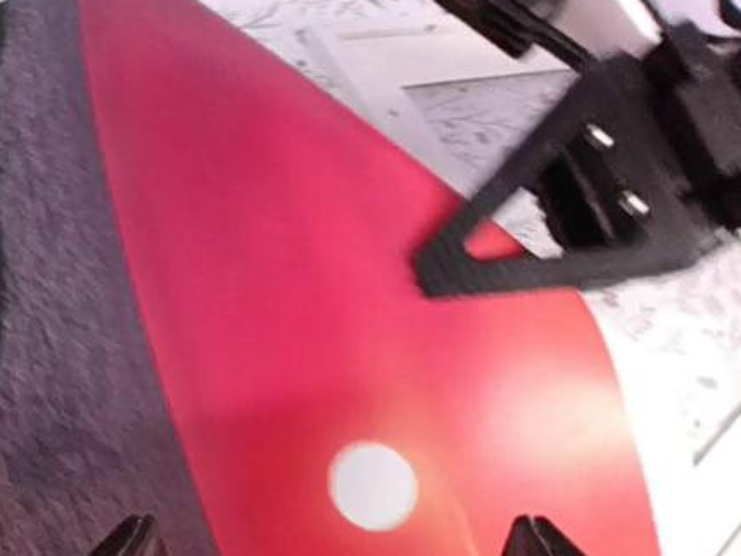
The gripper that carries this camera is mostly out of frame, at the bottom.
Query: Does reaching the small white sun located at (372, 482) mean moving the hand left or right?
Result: Right, no doubt.
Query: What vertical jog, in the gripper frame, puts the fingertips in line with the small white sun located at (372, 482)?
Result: It's 0.042 meters down.
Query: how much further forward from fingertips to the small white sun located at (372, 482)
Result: 0.054 meters ahead.
